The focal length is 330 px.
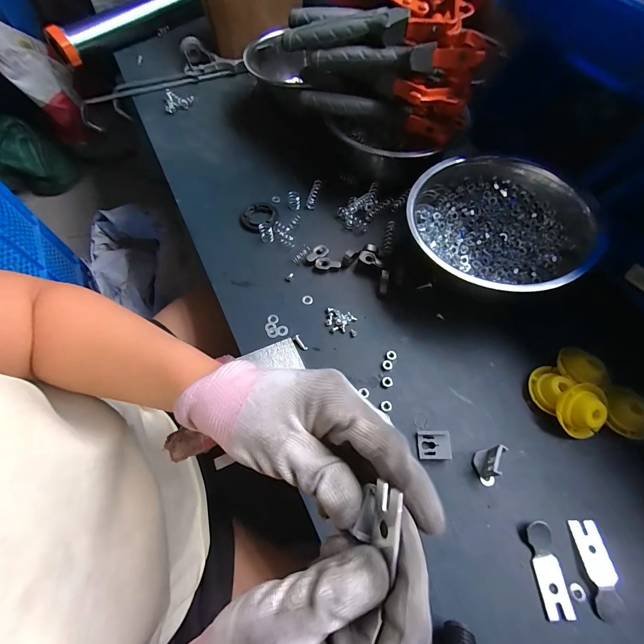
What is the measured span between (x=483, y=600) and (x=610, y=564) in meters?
0.104

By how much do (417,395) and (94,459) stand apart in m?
0.277

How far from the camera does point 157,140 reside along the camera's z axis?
1.709 ft

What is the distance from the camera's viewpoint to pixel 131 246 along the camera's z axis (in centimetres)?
86.7

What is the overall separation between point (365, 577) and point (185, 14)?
38.77 inches

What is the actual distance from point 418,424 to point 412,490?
0.548ft

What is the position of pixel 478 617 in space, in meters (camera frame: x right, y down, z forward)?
(0.116, 0.219, 0.243)

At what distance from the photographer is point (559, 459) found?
0.298 metres

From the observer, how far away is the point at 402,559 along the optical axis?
5.30 inches

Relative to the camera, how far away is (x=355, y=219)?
42.5cm

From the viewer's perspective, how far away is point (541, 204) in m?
0.376

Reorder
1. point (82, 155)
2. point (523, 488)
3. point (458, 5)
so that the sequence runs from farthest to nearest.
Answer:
point (82, 155) → point (458, 5) → point (523, 488)

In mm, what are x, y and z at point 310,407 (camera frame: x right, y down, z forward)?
(-6, 45, 174)

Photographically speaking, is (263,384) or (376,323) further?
(376,323)

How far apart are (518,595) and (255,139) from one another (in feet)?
1.966

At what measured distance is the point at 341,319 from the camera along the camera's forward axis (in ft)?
1.179

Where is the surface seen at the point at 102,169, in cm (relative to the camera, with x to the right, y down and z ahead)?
(-93.4, -64.9, 139.4)

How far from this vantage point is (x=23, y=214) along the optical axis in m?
0.749

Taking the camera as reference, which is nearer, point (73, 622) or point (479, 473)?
point (73, 622)

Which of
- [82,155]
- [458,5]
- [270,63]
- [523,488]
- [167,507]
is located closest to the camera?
[523,488]

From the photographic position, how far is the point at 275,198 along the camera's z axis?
1.470ft

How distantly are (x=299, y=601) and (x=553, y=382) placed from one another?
0.299 metres
